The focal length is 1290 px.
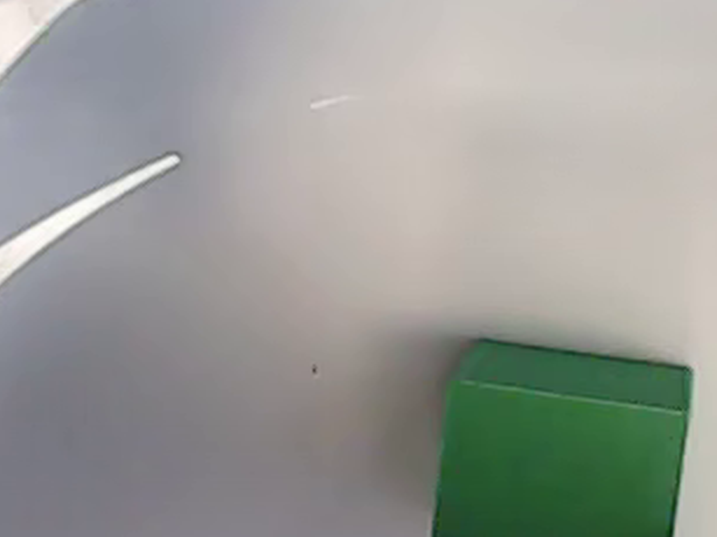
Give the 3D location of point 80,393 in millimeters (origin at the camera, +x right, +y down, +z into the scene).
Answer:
(-31, 13, 137)

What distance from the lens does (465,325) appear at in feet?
0.413

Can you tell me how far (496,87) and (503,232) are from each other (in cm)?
1.4

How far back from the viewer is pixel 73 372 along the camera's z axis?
0.449ft

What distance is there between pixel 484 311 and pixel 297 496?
0.028 m

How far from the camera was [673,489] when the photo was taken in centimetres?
10.6

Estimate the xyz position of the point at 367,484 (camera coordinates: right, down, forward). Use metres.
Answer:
(0.001, 0.022, 0.130)

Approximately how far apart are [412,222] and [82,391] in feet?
0.136

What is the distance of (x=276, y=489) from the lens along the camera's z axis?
13.2 centimetres

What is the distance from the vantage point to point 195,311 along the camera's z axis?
13.3cm

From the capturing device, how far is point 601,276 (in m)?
0.122

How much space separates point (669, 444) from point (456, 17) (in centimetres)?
4.6

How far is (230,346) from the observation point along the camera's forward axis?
13.2 centimetres

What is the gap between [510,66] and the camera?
122 millimetres

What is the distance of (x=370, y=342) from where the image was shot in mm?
128

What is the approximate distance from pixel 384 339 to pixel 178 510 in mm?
30

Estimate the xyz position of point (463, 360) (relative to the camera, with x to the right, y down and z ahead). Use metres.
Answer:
(0.010, 0.008, 0.117)

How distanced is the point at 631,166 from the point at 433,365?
2.8cm
